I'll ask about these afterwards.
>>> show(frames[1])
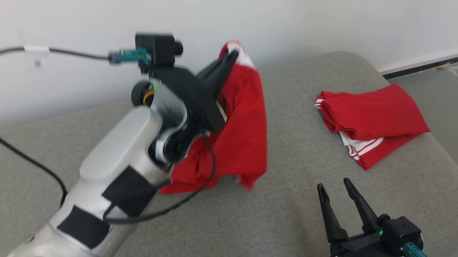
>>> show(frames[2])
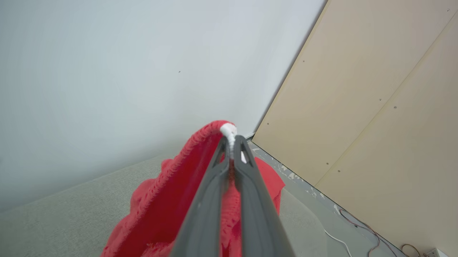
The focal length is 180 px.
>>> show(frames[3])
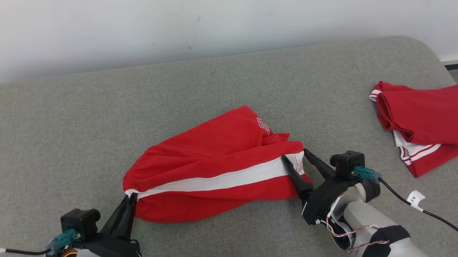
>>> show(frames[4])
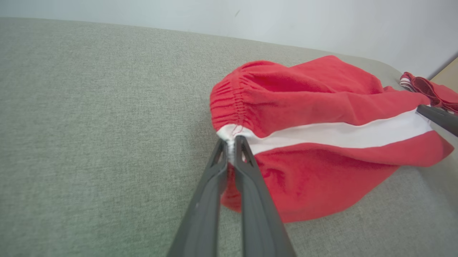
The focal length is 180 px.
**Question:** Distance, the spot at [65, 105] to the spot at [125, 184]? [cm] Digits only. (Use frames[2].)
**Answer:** 20.2

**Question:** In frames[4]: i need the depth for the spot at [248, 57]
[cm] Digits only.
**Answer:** 25.9

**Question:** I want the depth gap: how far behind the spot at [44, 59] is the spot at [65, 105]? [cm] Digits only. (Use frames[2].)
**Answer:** 6.4

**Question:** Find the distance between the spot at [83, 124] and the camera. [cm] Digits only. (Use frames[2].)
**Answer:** 38.5

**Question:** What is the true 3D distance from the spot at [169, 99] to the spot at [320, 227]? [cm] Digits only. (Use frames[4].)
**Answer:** 16.5

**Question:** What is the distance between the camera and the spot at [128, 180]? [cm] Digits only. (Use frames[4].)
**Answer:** 11.3

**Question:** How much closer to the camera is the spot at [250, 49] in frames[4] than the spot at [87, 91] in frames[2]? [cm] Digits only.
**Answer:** 7.1

